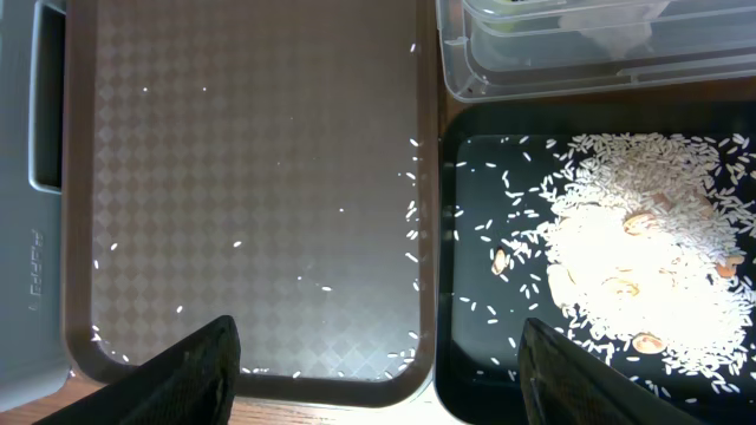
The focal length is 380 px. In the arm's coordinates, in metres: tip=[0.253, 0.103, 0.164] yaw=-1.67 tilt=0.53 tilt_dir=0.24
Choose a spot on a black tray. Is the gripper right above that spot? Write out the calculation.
Black tray: pixel (478, 390)
Spot straight below the gripper: (423, 278)
Offset right in the image ≈ 0.036 m
Offset up in the image ≈ -0.071 m
Image right, in the arm's axes = (cos(yaw), sin(yaw)) = (cos(-1.67), sin(-1.67)) = (-0.099, -0.995)
Image up, in the arm's axes = (-sin(yaw), cos(yaw)) = (0.995, -0.099)
Move = offset right × image right + offset up × image up = 0.036 × (-0.099, -0.995) + (-0.071) × (0.995, -0.099) = (-0.074, -0.029) m
Goal = tip + move = (0.253, 0.103) + (-0.074, -0.029) = (0.179, 0.074) m
Length of the move = √((-0.074)² + (-0.029)²) = 0.079 m
Lined up (within 0.02 m)? 0.079 ≥ 0.02, so no
